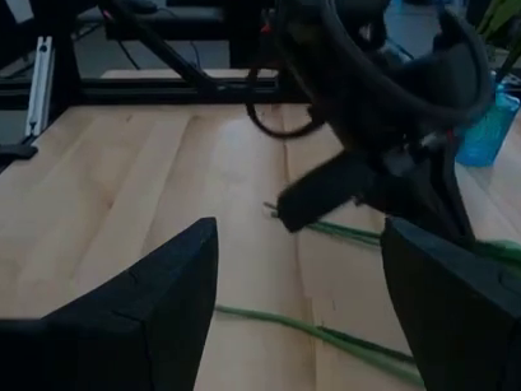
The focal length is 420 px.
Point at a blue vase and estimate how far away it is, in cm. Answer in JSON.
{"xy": [483, 140], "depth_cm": 46.7}
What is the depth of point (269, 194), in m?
0.435
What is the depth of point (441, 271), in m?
0.076
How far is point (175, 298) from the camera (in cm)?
7.0
